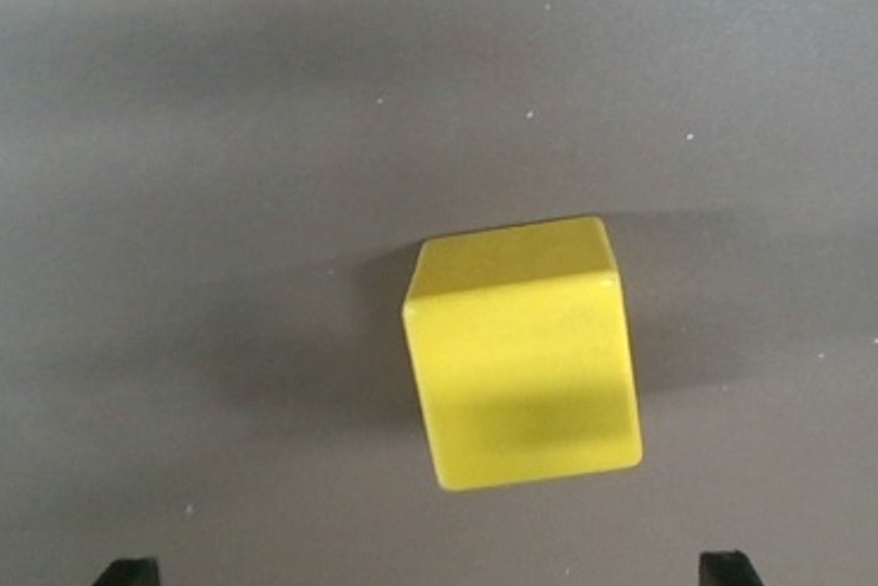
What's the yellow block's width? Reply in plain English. About 4.9cm, judging by the image.
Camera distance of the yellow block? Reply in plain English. 20.8cm.
